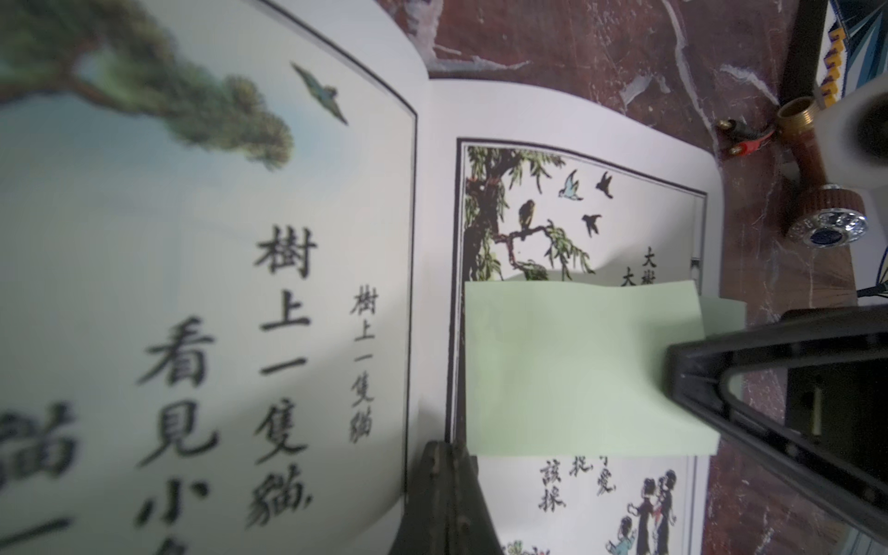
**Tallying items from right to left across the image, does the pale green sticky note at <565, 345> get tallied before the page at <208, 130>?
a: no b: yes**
b

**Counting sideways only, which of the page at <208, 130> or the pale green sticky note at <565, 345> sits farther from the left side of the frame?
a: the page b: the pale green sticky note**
b

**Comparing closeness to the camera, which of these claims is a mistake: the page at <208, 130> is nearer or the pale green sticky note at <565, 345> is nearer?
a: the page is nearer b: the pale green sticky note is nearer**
b

